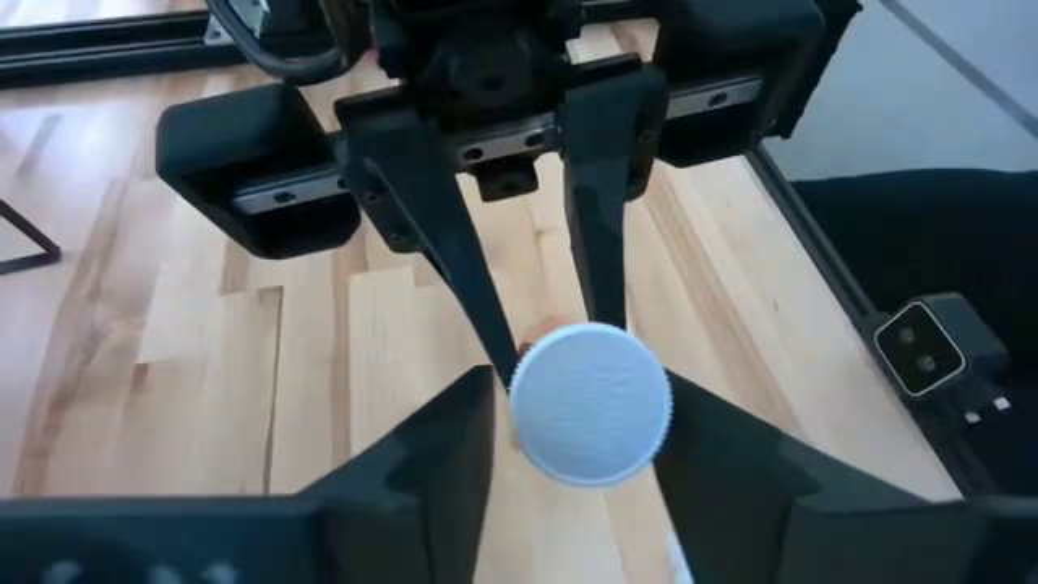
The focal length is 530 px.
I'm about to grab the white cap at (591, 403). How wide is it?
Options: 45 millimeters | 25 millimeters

25 millimeters

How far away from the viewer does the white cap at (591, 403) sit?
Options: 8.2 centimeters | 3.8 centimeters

8.2 centimeters

